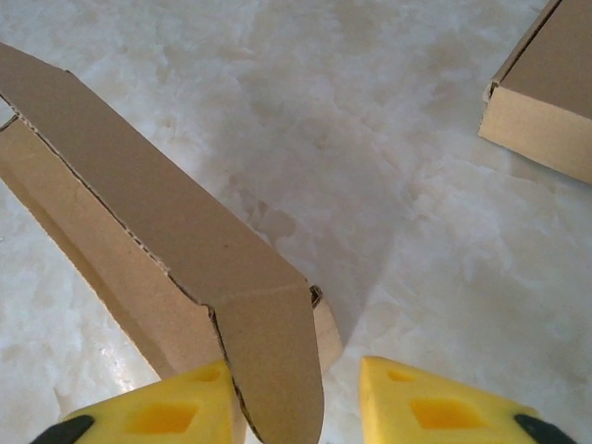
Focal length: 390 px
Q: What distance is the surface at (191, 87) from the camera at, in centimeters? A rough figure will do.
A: 37
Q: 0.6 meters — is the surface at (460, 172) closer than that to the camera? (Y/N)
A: Y.
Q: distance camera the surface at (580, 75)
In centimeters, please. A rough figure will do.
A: 25
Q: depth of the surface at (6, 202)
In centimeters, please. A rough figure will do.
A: 35
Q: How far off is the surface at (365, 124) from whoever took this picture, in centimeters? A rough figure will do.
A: 32
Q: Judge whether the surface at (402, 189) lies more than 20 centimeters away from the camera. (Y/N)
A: Y.
